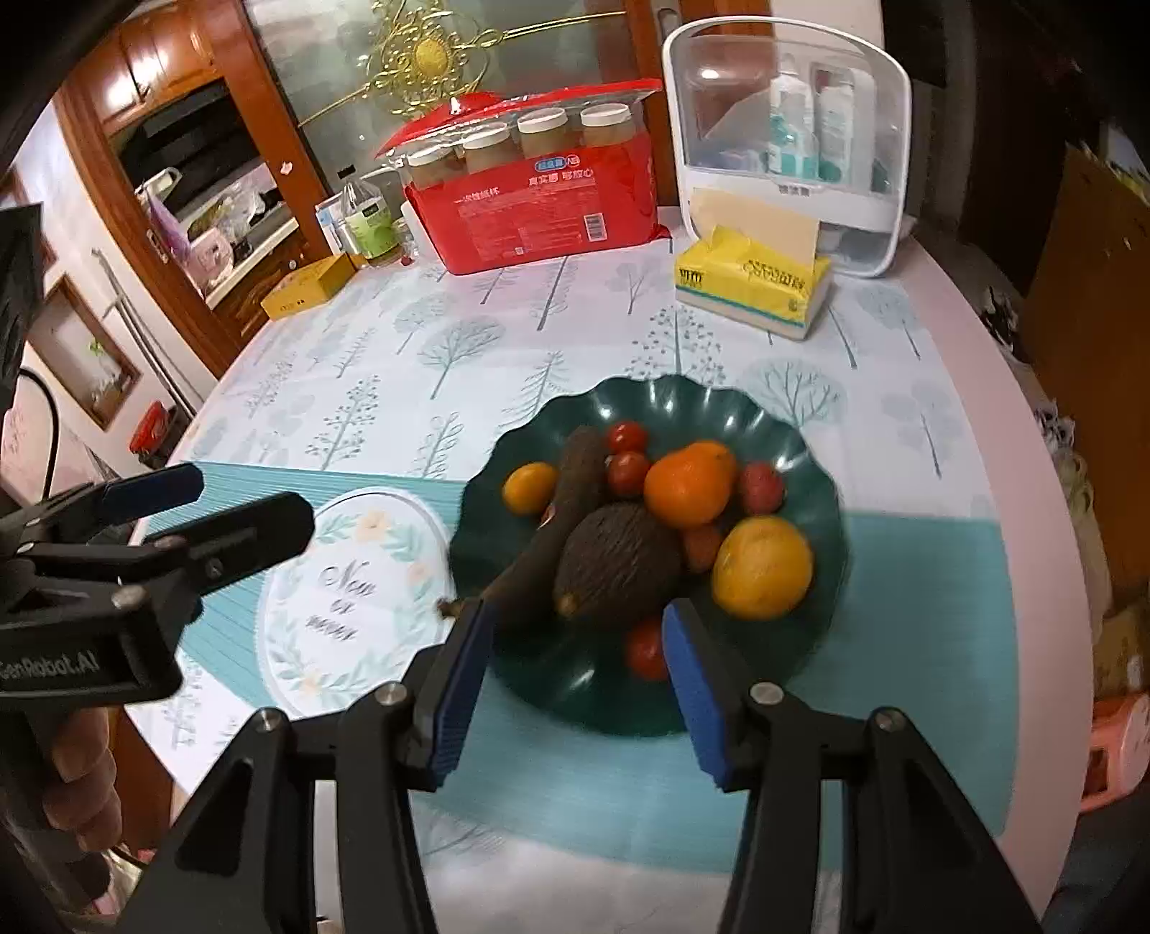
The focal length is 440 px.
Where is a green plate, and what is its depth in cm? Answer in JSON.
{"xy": [573, 676], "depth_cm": 22.4}
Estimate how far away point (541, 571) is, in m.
0.23
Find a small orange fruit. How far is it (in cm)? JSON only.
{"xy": [688, 484], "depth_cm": 21.9}
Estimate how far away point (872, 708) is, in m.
0.18
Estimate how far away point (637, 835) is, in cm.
17.8
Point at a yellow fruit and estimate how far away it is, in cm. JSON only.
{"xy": [764, 565], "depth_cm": 19.3}
